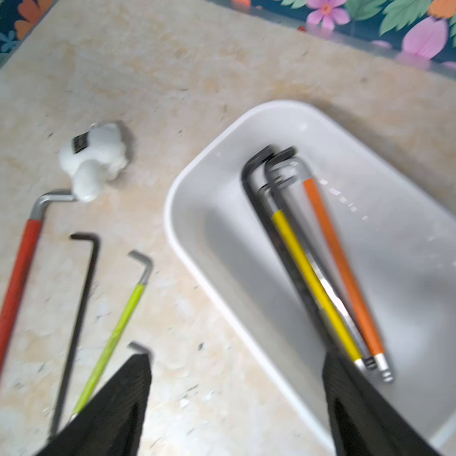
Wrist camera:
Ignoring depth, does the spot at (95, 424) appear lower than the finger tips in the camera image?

Yes.

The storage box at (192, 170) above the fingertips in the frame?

Yes.

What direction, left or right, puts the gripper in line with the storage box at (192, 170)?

For the storage box at (192, 170), it's left.

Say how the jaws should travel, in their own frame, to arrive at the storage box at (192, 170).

Move 2.9 cm to the left, 2.7 cm up and 15.5 cm forward.

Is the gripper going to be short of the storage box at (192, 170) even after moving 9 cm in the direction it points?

Yes

